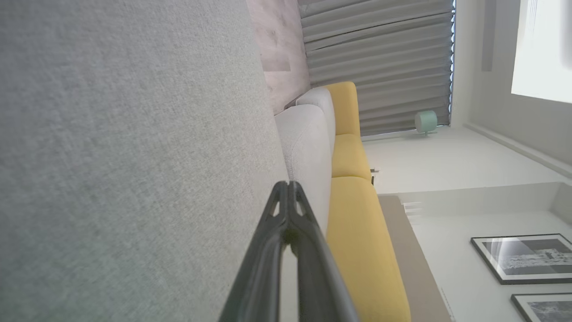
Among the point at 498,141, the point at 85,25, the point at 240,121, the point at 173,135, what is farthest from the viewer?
the point at 498,141

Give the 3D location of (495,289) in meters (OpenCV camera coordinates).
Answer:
(1.256, 0.715, 1.232)

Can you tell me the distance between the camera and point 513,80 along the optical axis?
2.275 m

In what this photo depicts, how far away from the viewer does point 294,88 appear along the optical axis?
7.586ft

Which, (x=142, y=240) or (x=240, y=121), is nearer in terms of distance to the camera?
(x=142, y=240)

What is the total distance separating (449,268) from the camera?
1426 mm

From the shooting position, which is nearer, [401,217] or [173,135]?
[173,135]

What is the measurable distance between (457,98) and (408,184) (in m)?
2.097

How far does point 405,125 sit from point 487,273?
8.448ft

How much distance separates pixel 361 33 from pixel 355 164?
7.534 feet

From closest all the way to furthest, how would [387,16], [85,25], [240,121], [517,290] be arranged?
1. [85,25]
2. [240,121]
3. [517,290]
4. [387,16]

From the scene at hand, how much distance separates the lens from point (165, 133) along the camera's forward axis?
0.152 meters

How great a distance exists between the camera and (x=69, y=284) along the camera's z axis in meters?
0.095

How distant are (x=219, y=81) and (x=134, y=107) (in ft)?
0.361

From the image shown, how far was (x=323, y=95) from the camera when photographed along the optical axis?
205.4 centimetres

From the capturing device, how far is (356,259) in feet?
3.150

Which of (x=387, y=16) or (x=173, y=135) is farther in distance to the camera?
(x=387, y=16)

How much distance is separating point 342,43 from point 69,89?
12.075 feet

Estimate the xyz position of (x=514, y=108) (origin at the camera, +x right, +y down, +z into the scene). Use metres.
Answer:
(2.572, -0.701, 2.320)

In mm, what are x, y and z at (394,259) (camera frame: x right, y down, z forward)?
(500, 414, 994)

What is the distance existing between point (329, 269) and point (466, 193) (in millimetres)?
2283

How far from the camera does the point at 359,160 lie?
196.4 centimetres

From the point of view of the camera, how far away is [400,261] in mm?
1253
